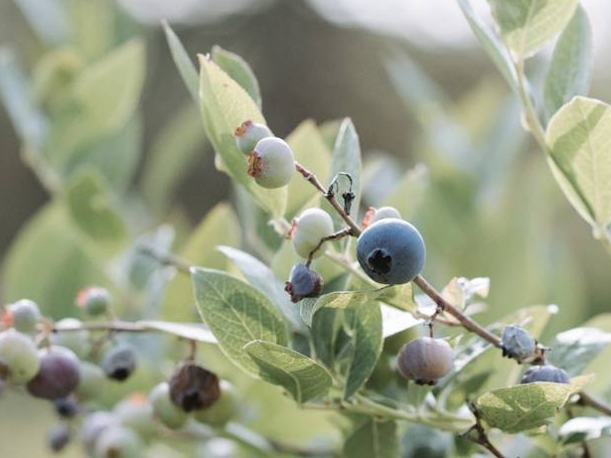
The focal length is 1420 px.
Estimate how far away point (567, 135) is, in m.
0.296
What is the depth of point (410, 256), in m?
0.263
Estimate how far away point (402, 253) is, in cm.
26.3
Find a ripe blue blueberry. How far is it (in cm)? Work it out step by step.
Location: (391, 251)
Endpoints: (357, 241), (425, 261)
Size in pixels = √((425 - 357)² + (261 - 241)²) = 71 px
Physical size ≈ 1.3 cm
Depth = focal length × physical size / size in pixels = 1420 × 1.3 / 71 = 26.0 cm
